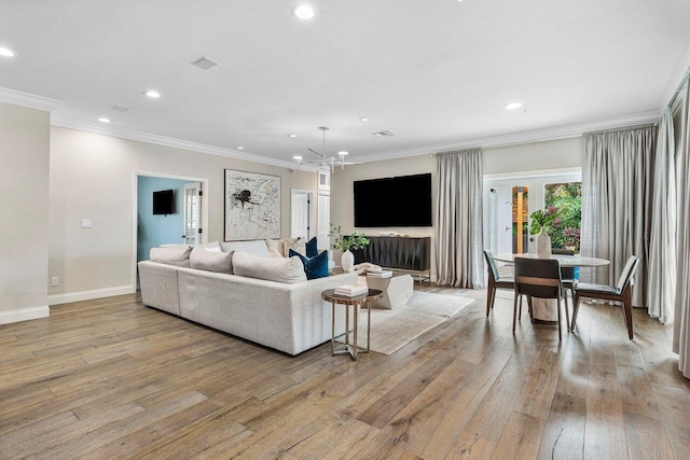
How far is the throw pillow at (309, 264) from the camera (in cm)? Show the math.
Edge pixels: (288, 256), (328, 256)
Actual size ≈ 37.5 cm
Apparent size = 328 - 288 = 40 px
Focal length ≈ 340 px
Depth = focal length × actual size / apparent size = 340 × 37.5 / 40 = 318.8 cm
